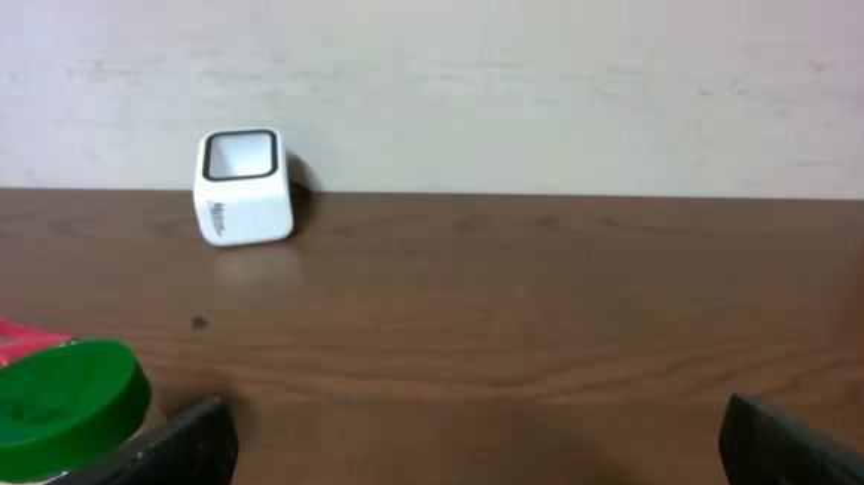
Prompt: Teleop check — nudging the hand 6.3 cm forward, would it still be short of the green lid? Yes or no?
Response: Yes.

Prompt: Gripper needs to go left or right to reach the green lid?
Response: Left.

